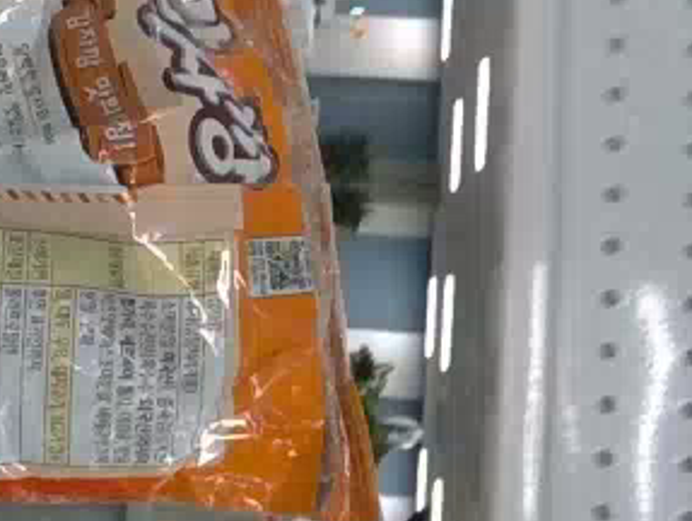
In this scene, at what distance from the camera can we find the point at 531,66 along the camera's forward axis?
0.987ft

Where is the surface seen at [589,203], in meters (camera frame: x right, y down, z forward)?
(0.074, -0.018, 0.300)

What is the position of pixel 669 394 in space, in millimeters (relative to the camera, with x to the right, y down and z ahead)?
(95, 39, 298)

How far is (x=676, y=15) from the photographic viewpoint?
303mm

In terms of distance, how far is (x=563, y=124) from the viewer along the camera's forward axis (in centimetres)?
30.1

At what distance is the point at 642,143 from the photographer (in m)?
0.301

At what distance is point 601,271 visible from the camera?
0.980 feet

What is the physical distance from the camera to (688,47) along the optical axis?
0.994 ft

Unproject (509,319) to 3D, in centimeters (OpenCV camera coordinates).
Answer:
(4.9, 1.7, 29.7)

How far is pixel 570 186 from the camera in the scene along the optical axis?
300 millimetres

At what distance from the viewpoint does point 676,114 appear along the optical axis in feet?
0.991

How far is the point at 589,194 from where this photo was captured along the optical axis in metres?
0.300
